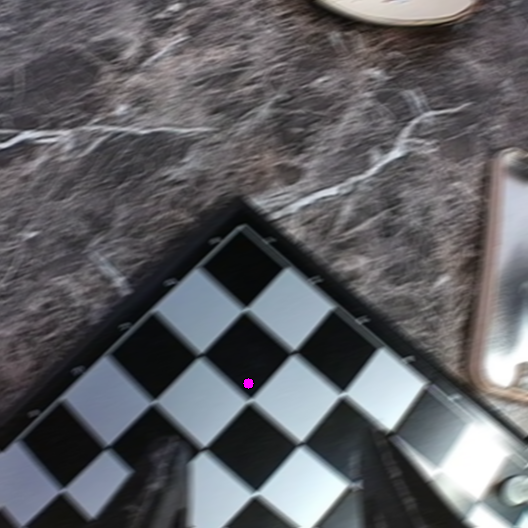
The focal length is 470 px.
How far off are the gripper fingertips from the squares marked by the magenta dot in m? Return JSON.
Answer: {"result_m": 0.119}
